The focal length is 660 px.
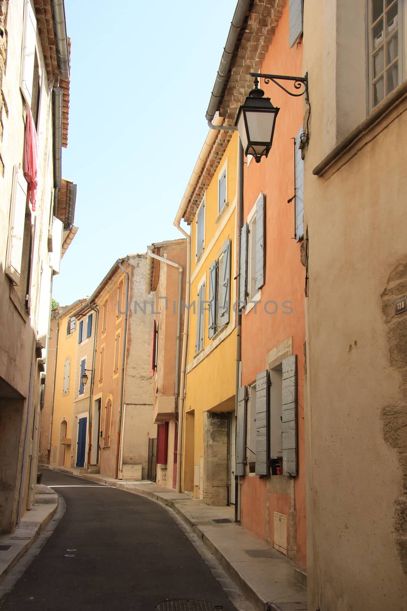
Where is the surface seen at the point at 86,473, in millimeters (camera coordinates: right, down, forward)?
(-5146, 7360, 28906)

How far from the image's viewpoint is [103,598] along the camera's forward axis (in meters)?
5.87

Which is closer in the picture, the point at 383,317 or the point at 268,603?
the point at 383,317

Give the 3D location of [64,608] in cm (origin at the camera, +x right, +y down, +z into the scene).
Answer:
(-117, 254, 554)

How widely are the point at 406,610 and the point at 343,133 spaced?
3227 mm

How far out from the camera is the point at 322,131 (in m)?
5.20

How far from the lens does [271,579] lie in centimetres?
624

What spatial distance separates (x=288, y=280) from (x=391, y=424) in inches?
171

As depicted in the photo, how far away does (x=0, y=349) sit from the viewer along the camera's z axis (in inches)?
281

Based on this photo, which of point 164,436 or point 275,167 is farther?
point 164,436

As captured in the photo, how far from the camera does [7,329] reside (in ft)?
25.3

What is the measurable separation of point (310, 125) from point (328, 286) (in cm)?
155

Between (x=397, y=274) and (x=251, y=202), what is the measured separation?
7.23 meters

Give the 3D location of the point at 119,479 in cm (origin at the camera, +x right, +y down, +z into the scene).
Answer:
(-309, 644, 2441)

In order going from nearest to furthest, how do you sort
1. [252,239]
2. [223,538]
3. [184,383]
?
1. [223,538]
2. [252,239]
3. [184,383]

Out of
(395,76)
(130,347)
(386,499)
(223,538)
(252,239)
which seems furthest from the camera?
(130,347)

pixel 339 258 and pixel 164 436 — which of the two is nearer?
pixel 339 258

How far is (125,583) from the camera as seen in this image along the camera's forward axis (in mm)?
6500

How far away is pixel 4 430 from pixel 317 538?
19.8 feet

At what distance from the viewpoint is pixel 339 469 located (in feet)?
14.6

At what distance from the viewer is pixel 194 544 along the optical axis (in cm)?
916

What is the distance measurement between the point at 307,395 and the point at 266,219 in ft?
15.4

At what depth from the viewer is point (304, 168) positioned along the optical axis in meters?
5.69
